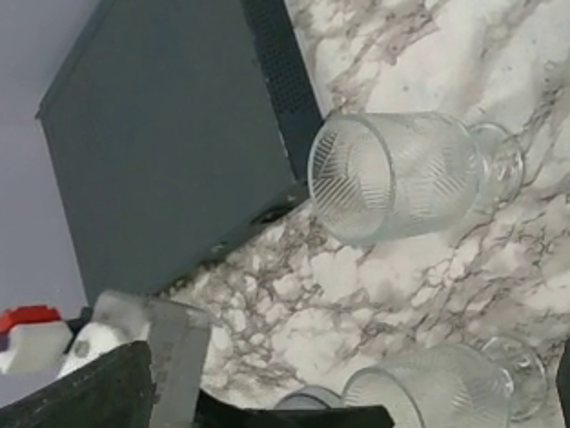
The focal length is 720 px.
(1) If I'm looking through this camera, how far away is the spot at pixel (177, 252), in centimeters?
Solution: 68.3 cm
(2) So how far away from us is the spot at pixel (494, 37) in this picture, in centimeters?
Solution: 42.3 cm
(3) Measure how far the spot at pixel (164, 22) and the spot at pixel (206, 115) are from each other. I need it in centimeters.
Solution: 10.3 cm
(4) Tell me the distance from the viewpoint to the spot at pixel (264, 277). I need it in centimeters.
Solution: 64.5 cm
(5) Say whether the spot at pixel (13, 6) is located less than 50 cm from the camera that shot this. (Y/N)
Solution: N
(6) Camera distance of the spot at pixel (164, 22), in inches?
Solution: 25.8 in
